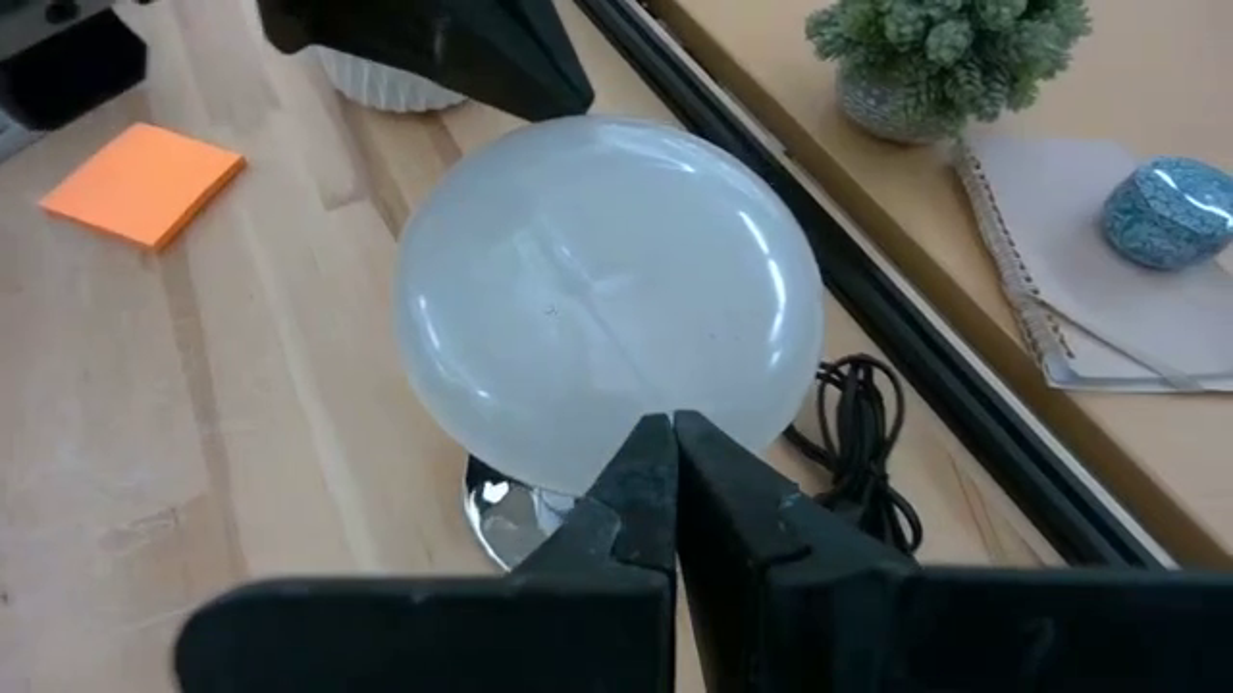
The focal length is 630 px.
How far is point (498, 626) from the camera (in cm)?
3.4
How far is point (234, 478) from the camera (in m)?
0.272
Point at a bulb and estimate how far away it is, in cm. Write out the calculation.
Pixel: (609, 285)
Edge pixels: (402, 347), (808, 247)
Span in pixels = sqrt((808 - 402)^2 + (347 - 247)^2) = 418 px
Physical span: about 9.7 cm
Distance from the camera = focal length * physical span / span in pixels = 630 * 9.7 / 418 = 14.6 cm
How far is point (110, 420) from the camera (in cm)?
28.3
